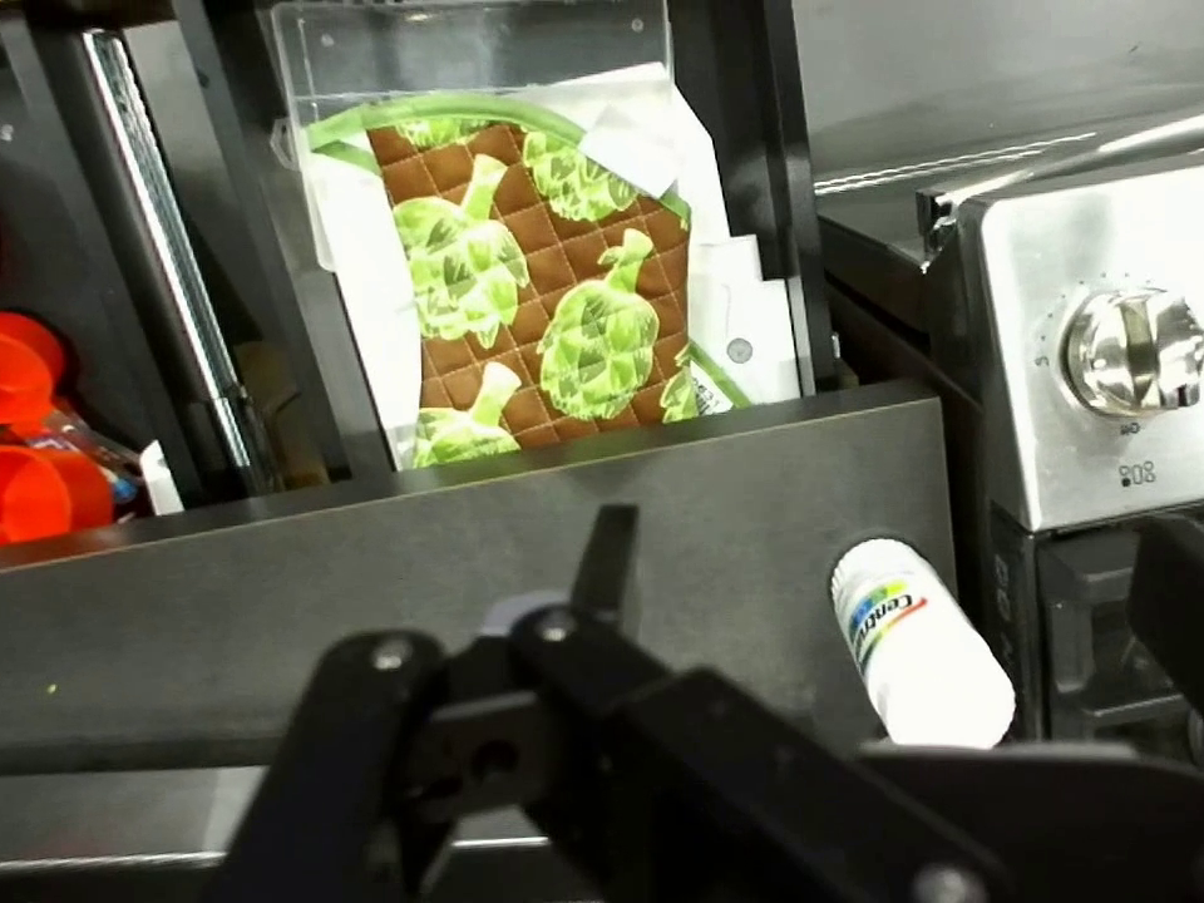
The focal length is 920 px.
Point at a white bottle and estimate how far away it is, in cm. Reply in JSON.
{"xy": [924, 646], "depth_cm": 36.2}
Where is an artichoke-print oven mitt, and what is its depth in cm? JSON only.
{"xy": [536, 289], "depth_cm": 46.1}
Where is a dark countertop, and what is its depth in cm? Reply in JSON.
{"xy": [736, 541], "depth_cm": 43.8}
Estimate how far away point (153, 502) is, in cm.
52.2
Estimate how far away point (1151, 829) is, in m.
0.086
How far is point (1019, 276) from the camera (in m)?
0.362
